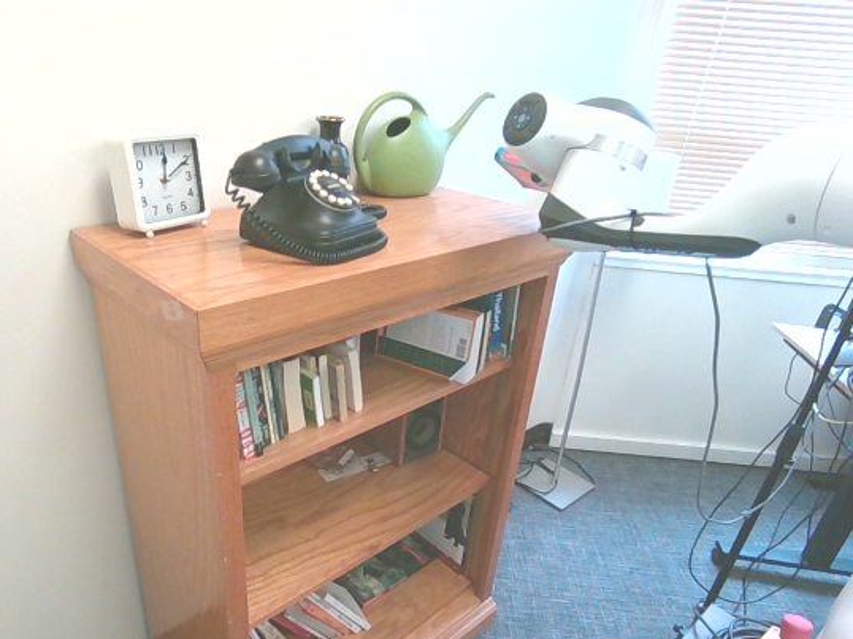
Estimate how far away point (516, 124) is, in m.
0.805
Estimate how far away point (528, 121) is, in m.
0.789
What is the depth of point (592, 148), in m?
0.766
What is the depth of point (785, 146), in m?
0.618
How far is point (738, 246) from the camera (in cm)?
66.6
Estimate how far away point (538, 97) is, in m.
0.786
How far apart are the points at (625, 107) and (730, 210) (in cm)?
19.0
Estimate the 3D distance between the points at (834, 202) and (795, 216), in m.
0.036
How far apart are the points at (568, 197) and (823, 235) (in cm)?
26.5
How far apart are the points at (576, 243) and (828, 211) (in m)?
0.259
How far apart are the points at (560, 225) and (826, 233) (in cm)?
26.8
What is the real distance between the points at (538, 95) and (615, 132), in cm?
10.5
